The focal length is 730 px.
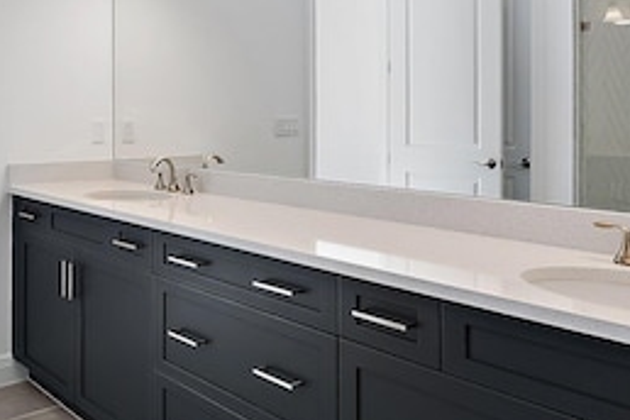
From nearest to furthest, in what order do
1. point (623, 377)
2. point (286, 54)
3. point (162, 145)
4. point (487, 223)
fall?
point (623, 377) < point (487, 223) < point (286, 54) < point (162, 145)

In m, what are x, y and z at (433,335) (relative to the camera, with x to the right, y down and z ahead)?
(0.22, 0.24, 1.56)

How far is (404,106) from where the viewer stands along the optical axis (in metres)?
2.30

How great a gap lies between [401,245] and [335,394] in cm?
41

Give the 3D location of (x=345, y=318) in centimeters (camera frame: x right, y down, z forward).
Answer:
(5, 24, 172)

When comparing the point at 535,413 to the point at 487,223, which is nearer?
the point at 535,413

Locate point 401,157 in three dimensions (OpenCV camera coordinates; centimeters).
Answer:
(25, -17, 231)

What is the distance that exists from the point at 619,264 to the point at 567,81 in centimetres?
48

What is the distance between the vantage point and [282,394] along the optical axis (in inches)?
74.2

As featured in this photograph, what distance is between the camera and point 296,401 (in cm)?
185

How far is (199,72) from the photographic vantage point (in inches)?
116

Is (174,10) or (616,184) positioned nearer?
(616,184)

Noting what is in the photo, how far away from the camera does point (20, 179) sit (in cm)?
299

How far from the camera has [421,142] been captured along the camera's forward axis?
226 cm

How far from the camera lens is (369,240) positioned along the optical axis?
200 centimetres

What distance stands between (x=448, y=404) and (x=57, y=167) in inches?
85.5

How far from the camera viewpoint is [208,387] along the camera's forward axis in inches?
82.9

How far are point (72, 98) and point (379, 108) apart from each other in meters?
1.54

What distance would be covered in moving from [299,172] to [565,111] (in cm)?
94

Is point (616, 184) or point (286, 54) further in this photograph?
point (286, 54)

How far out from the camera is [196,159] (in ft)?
9.79

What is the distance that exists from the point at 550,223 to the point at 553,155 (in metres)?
0.17

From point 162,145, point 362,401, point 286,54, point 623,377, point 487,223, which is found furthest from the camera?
point 162,145
